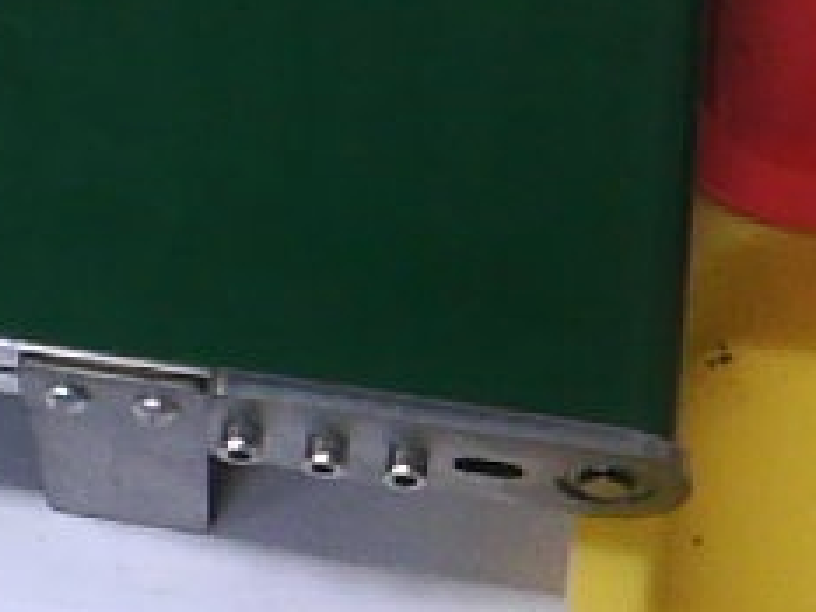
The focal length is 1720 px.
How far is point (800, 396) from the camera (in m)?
0.35
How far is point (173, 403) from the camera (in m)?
0.29
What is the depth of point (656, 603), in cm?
31.2
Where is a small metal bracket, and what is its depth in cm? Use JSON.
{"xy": [120, 431], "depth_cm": 30.6}
